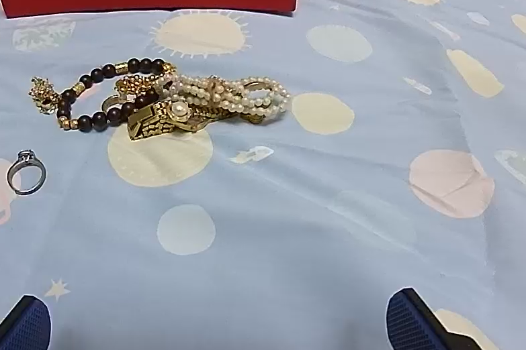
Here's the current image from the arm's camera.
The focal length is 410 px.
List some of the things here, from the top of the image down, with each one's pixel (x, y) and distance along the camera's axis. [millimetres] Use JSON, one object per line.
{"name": "pearl bracelet", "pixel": [256, 98], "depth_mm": 210}
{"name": "dark beaded bracelet", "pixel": [114, 116], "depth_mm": 210}

